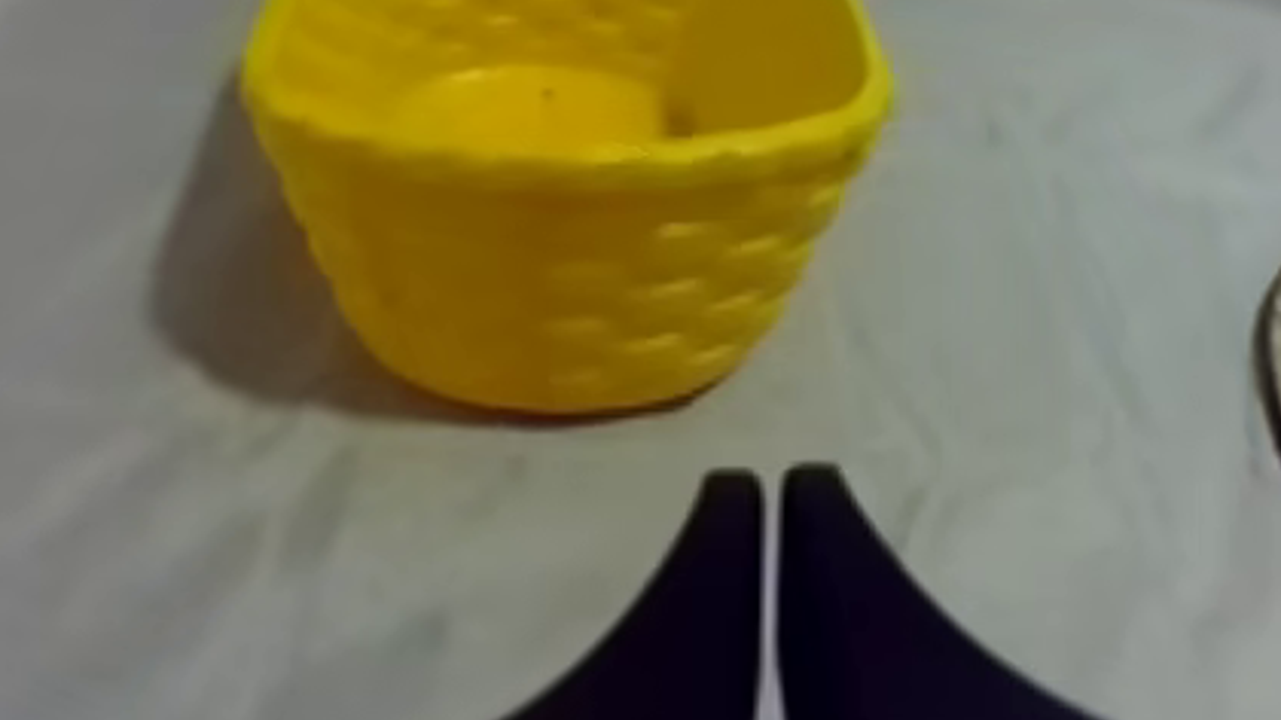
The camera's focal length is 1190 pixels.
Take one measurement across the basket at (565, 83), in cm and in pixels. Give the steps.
Real size ≈ 17.7 cm
Opposite edges: (252, 47), (841, 194)
Size in pixels = sqrt((841 - 252)^2 + (194 - 47)^2) = 607 px
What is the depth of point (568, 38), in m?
0.514
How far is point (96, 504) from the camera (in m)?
0.317
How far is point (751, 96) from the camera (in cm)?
45.1
